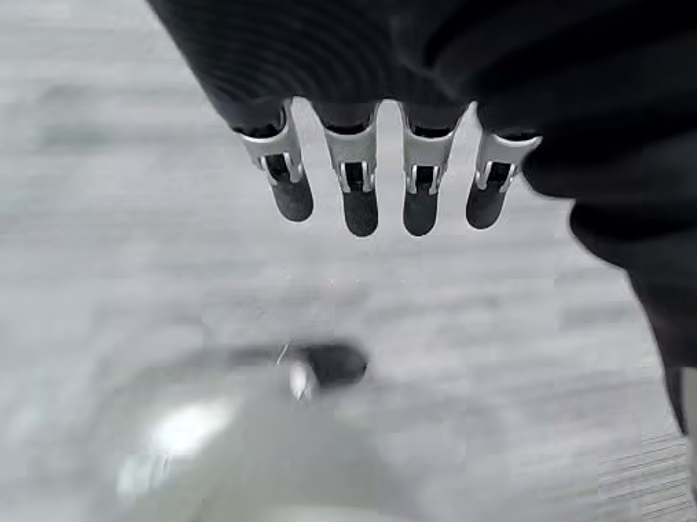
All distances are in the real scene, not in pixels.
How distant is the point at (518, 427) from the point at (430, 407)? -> 12.2 cm
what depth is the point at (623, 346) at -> 59.5 cm
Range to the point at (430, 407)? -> 52.4 cm
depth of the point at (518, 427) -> 53.2 cm
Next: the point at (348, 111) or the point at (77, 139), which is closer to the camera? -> the point at (348, 111)
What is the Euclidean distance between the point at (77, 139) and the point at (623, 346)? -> 77.9 cm
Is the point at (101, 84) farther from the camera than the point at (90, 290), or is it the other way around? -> the point at (101, 84)
